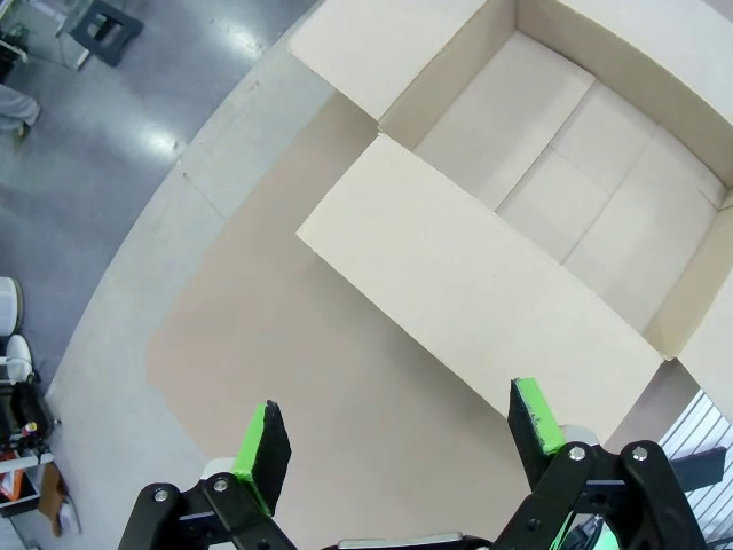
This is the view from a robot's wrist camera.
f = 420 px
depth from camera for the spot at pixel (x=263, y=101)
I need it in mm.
about 1596 mm
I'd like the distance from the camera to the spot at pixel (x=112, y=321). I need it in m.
about 1.725 m
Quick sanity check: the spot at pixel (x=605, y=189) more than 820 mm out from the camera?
nope
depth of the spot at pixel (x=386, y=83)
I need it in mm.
about 372 mm
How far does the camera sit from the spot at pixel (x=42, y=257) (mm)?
about 1975 mm
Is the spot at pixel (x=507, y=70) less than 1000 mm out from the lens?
yep
